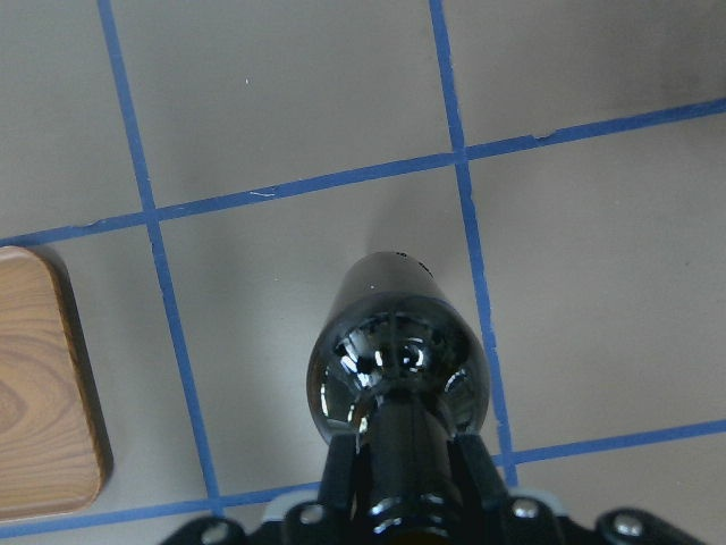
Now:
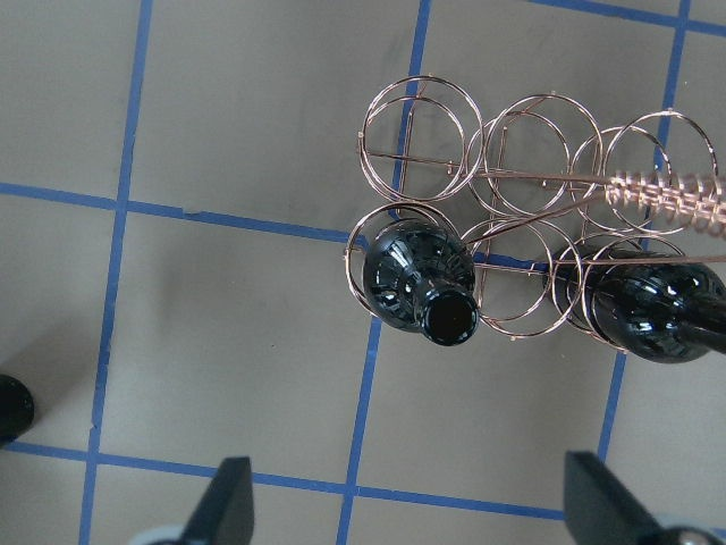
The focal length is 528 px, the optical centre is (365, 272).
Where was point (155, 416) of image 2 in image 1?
[567, 390]
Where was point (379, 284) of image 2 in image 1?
out of view
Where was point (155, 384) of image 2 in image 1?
[557, 353]
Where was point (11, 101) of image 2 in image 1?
[301, 79]
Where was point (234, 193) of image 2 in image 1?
[590, 95]
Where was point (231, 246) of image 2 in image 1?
[604, 160]
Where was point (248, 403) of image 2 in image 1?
[675, 342]
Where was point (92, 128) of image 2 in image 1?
[401, 78]
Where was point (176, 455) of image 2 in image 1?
[604, 429]
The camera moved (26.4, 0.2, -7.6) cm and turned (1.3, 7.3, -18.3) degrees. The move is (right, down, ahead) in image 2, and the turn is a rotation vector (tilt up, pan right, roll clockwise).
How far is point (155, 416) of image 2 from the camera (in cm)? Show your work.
Same point in image 1: (567, 390)
Lens distortion: small
With the camera's turn undone = (567, 390) rotated by (-1.3, -7.3, 18.3) degrees = (448, 444)
Disparity in x = 448 - 155 = 293 px
Pixels from centre = 448 - 365 = 83 px
Depth = (focal length × move right - pixels from centre × move ahead) / disparity = (528 × 26.4 - 83 × (-7.6)) / 293 = (13939.2 - (-630.8)) / 293 = 14570 / 293 = 49.7 cm
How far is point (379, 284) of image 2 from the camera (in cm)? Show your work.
Same point in image 1: out of view, so can't triangulate
Estimated depth ≈ 32.5 cm
